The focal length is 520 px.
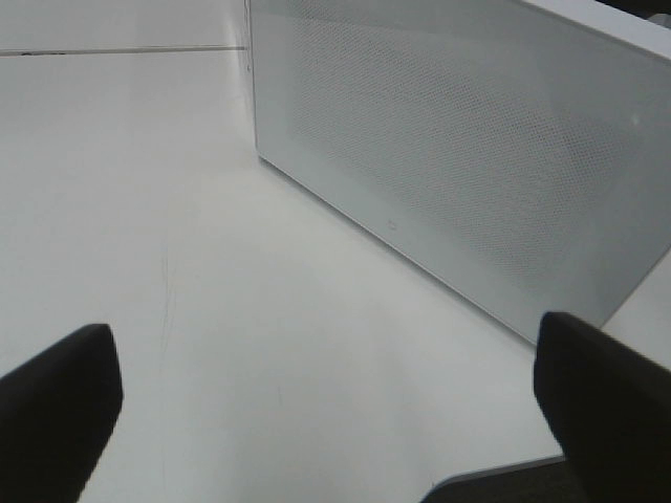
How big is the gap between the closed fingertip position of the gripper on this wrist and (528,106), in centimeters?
23.2

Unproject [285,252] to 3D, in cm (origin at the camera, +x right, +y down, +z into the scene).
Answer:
(-4.4, 2.1, 47.1)

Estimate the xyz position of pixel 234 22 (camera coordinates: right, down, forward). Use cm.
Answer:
(-14.3, -29.8, 75.3)

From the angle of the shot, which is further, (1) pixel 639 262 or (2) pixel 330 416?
(2) pixel 330 416

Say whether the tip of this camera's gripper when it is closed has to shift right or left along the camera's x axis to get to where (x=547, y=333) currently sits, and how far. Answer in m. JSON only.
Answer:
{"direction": "right", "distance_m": 0.048}

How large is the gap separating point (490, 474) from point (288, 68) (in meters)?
0.343

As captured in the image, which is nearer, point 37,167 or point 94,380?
point 94,380

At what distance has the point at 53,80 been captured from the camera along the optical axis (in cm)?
63.1

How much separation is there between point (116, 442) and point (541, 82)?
34.9 centimetres

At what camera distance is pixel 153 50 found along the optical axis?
690mm

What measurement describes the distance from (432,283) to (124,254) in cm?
27.3

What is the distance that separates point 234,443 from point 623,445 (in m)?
0.310

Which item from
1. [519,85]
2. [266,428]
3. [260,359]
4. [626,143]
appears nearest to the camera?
[626,143]

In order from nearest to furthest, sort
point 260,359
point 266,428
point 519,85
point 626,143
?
point 626,143 < point 519,85 < point 266,428 < point 260,359

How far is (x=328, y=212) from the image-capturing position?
50.7cm

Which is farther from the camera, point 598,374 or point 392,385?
point 392,385

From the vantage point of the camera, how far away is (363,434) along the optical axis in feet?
1.198

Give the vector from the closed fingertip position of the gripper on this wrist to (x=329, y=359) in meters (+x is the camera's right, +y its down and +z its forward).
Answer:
(-0.003, 0.070, 0.281)

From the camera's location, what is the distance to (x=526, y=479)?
35.2 centimetres

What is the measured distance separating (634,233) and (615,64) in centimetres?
9.7

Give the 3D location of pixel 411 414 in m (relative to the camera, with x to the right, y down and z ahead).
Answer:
(0.056, 0.135, 0.376)

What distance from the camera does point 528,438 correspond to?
1.214ft

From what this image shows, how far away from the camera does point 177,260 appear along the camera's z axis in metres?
0.458

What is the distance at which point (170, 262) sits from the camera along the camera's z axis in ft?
1.496

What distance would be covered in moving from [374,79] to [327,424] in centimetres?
24.8

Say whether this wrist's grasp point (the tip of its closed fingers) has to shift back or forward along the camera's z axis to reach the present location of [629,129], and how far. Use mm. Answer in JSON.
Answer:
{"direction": "forward", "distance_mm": 145}

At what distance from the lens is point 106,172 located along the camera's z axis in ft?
1.731
